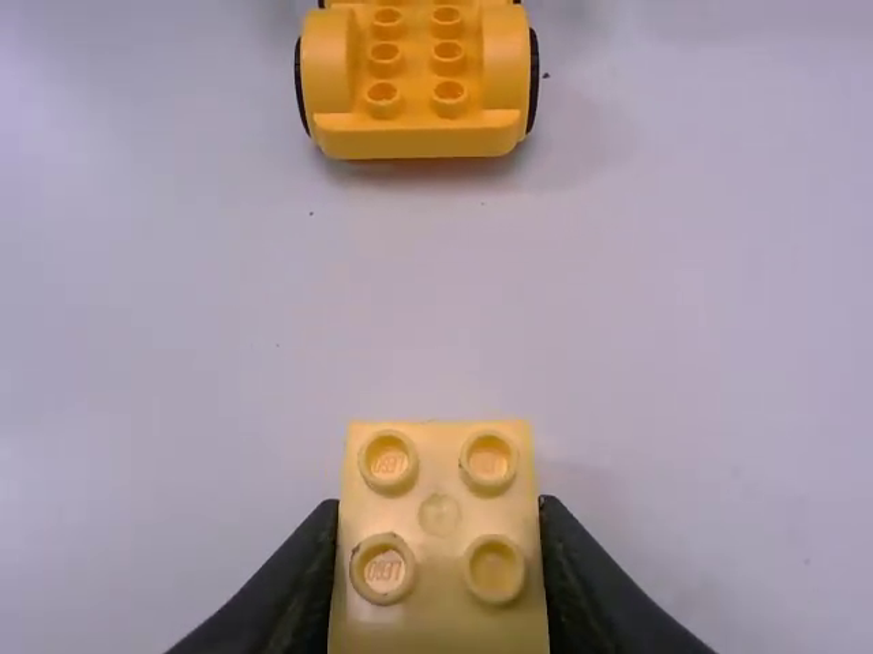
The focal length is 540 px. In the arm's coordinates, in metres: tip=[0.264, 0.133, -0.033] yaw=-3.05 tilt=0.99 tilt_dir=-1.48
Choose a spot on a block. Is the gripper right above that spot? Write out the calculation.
Block: pixel (439, 545)
Spot straight below the gripper: (442, 529)
Gap right in the image ≈ 0.000 m
Gap up in the image ≈ -0.004 m
Image right, in the arm's axes = (cos(yaw), sin(yaw)) = (cos(-3.05), sin(-3.05)) = (-0.996, -0.091)
Image up, in the arm's axes = (-sin(yaw), cos(yaw)) = (0.091, -0.996)
Move = gap right * image right + gap up * image up = 0.000 * (-0.996, -0.091) + (-0.004) * (0.091, -0.996) = (0.000, 0.004) m
New position = tip + move = (0.264, 0.133) + (0.000, 0.004) = (0.264, 0.137) m
Distance to move = sqrt(0.000^2 + 0.004^2) = 0.004 m
Lined up (within 0.02 m)? 0.004 < 0.02, so yes
